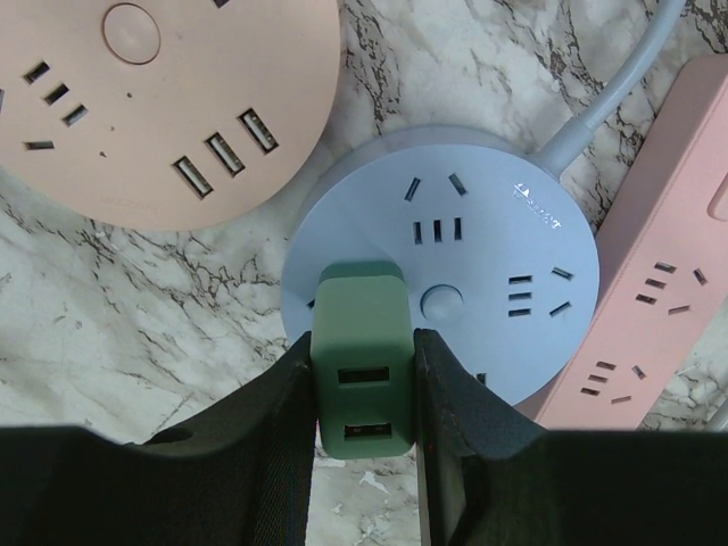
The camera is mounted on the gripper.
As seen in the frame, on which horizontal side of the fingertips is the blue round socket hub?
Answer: Right
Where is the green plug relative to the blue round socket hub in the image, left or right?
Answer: Left
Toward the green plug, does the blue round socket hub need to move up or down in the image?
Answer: Down
